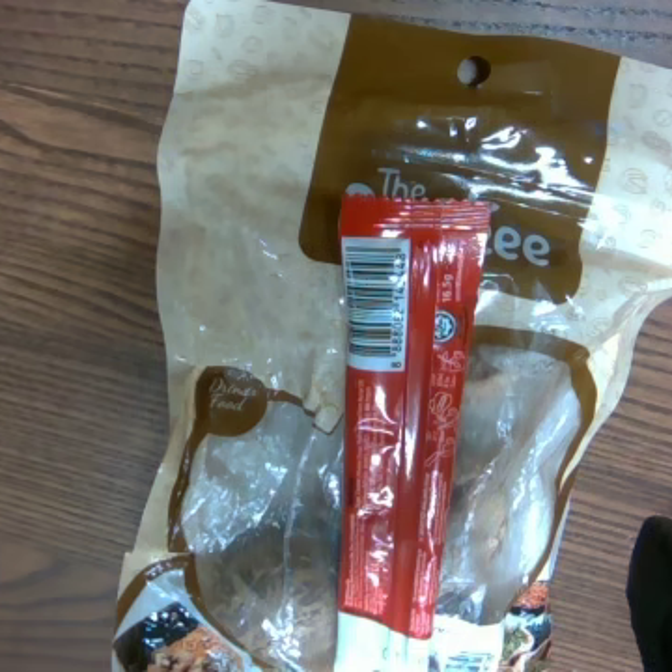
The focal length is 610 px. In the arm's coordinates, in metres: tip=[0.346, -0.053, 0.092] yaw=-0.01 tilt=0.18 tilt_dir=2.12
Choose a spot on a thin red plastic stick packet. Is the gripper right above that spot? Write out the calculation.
Thin red plastic stick packet: at (415, 241)
Where the gripper would land: (321, 384)
Offset right in the picture: about 0.022 m
Offset up in the picture: about 0.040 m
Picture right, in the arm's axes = (cos(yaw), sin(yaw)) = (cos(-0.01), sin(-0.01)) = (1.000, -0.010)
Picture up, in the arm's axes = (-sin(yaw), cos(yaw)) = (0.010, 1.000)
Move = offset right * picture right + offset up * picture up = 0.022 * (1.000, -0.010) + 0.040 * (0.010, 1.000) = (0.022, 0.040) m
Target = tip + move = (0.346, -0.053) + (0.022, 0.040) = (0.368, -0.013) m
Length of the move = sqrt(0.022^2 + 0.040^2) = 0.046 m
Lined up (within 0.02 m)? 0.046 >= 0.02, so no
